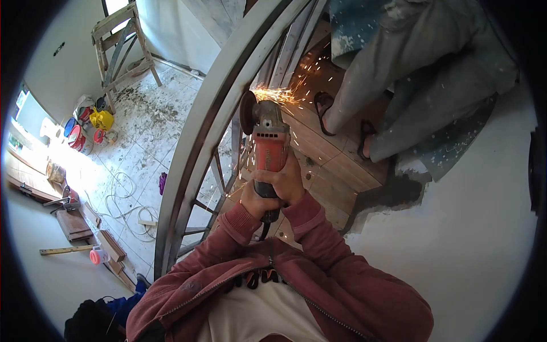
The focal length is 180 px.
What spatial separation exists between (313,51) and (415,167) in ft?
2.70

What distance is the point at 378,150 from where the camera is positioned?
69.8 cm

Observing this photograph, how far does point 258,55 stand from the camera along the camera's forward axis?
28.2cm

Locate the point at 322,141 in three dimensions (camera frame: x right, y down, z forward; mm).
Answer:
(235, -153, 844)

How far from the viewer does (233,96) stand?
31.3 centimetres

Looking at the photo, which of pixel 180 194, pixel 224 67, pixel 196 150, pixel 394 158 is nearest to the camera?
pixel 224 67

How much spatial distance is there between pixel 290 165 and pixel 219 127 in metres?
0.16

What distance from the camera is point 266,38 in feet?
0.87

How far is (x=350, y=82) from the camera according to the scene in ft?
1.55

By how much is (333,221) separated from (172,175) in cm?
91.1

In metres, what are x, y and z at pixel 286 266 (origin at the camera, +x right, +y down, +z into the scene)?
(0.017, 0.153, 0.255)

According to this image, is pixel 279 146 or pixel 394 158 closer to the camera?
pixel 279 146

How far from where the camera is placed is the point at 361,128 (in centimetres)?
88.7

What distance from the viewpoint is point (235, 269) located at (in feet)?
0.74

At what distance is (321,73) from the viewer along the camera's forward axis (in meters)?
0.95

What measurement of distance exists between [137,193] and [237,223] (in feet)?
6.08

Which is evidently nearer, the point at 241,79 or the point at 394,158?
the point at 241,79

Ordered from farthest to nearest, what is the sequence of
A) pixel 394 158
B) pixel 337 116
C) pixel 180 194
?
pixel 394 158 > pixel 337 116 > pixel 180 194

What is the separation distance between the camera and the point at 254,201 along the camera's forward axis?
325 mm

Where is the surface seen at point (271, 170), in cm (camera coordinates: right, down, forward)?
(-0.8, -0.3, 32.2)

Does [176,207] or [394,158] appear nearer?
[176,207]

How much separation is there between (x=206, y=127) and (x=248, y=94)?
0.12 meters

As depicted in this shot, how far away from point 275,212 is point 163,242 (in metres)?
0.28
